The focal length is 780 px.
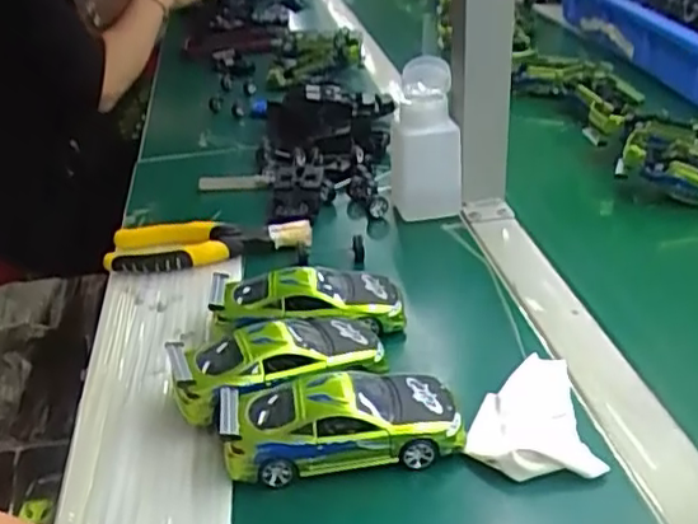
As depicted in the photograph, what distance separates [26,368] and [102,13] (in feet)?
2.649

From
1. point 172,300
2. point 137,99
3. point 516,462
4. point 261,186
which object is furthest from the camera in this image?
point 137,99

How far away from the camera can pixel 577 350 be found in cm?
53.2

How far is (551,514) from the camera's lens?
1.284 feet

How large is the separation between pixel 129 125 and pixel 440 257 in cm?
162.6

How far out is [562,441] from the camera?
42.3cm

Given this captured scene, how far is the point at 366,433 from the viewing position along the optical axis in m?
0.411

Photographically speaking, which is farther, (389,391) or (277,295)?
(277,295)

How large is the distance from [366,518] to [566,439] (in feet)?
0.378

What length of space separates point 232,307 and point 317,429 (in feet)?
0.451

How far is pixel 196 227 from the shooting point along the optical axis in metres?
0.661

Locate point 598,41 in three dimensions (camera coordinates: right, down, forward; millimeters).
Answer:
(351, -311, 1113)

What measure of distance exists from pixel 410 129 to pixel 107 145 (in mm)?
705

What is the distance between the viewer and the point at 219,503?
1.326 ft

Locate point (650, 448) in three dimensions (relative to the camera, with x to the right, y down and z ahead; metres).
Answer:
(0.161, 0.099, 0.422)

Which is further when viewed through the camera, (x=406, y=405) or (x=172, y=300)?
(x=172, y=300)

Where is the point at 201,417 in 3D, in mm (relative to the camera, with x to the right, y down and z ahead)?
(-86, 90, 449)

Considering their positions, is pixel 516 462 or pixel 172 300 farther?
pixel 172 300

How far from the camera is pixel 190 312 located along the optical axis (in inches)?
22.19

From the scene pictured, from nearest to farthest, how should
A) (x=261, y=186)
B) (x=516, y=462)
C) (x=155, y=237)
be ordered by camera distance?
(x=516, y=462)
(x=155, y=237)
(x=261, y=186)

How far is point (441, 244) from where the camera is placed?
648 millimetres

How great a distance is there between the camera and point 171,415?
1.537ft

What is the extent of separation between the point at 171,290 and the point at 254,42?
752mm
